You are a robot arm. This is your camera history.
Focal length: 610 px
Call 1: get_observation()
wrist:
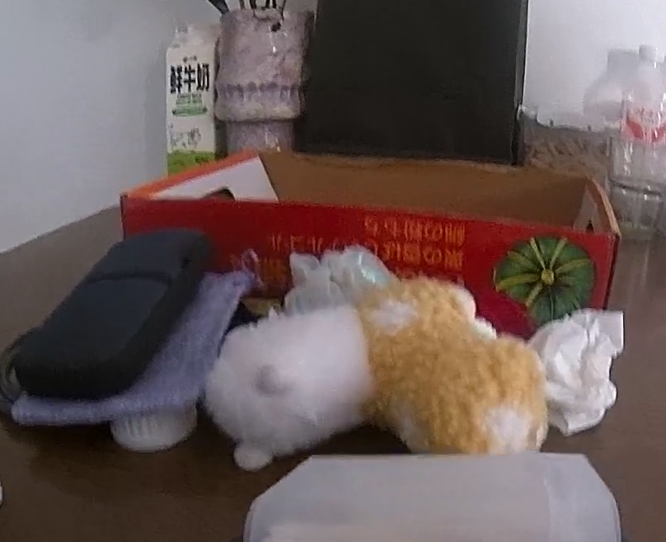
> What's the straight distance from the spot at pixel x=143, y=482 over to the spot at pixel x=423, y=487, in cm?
15.4 cm.
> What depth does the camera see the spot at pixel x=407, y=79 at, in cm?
70.7 cm.
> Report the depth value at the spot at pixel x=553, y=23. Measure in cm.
72.1 cm.
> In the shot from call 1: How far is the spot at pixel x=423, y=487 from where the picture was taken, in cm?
11.8 cm.
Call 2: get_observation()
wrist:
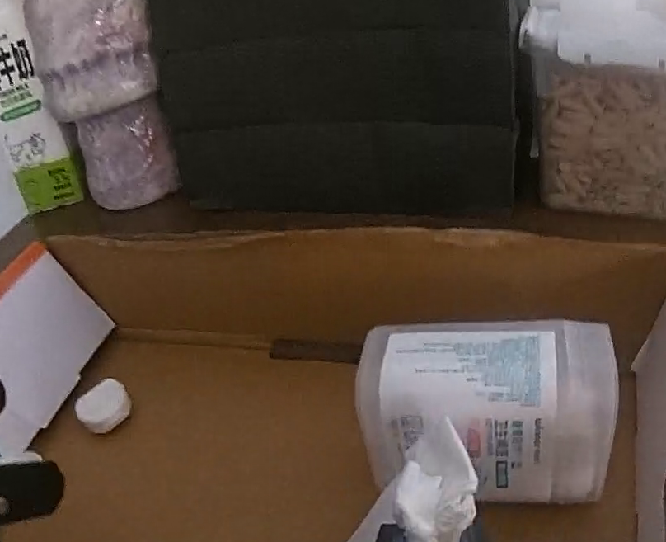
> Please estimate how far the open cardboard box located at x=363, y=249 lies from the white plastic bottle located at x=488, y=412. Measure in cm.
10.1 cm.
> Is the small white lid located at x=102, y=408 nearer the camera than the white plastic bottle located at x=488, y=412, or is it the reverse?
The white plastic bottle.
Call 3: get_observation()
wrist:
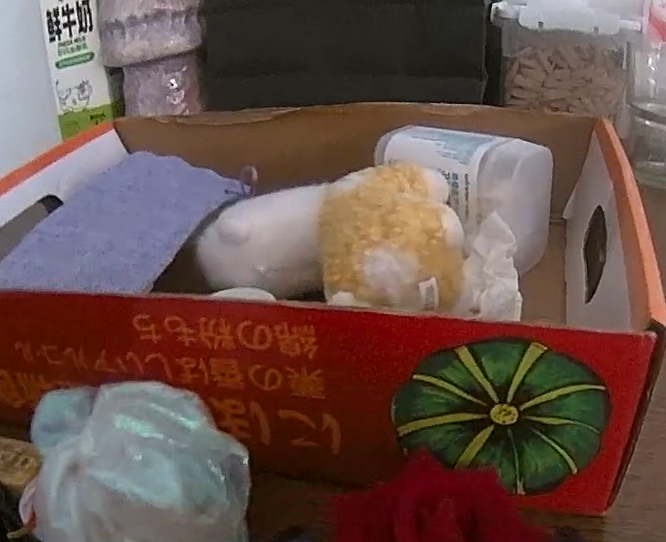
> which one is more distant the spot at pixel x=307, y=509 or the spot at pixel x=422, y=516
The spot at pixel x=307, y=509.
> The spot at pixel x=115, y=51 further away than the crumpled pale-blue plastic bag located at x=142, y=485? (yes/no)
Yes.
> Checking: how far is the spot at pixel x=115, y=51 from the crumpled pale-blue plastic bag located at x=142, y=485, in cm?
53.6 cm.
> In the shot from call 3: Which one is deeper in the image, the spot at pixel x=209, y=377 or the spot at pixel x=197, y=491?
The spot at pixel x=209, y=377.
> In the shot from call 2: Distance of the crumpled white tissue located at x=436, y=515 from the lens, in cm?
11.5 cm.
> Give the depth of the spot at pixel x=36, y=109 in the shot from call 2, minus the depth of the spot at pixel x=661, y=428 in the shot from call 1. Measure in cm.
25.9 cm.
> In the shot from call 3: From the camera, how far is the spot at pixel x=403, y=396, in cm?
16.2 cm.
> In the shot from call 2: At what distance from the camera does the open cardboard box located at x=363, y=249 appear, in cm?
26.1 cm.
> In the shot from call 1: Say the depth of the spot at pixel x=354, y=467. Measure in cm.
12.8 cm.
